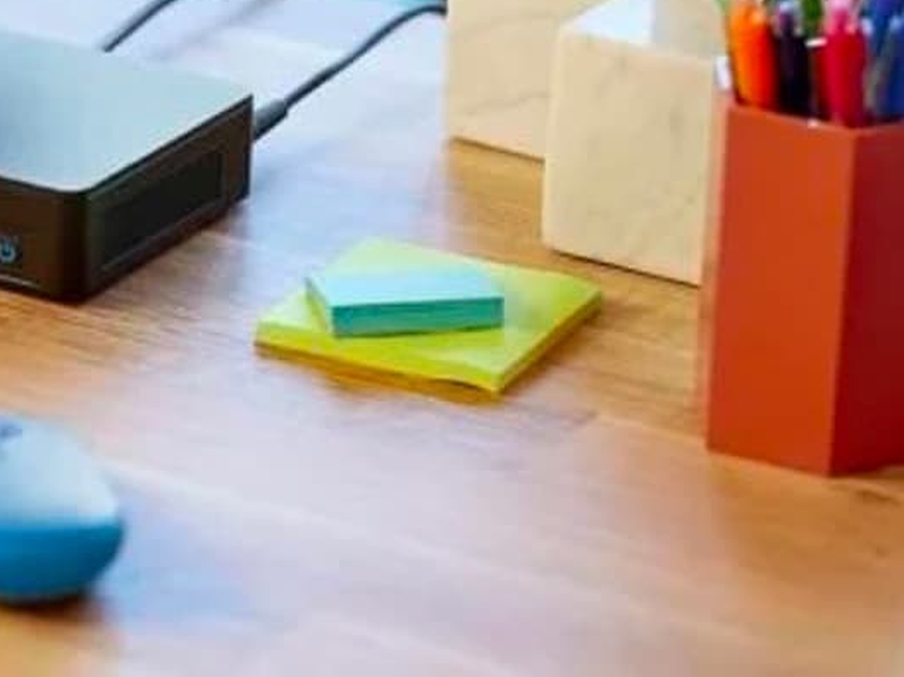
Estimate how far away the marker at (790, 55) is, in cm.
168.1
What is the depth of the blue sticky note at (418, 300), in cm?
177.6
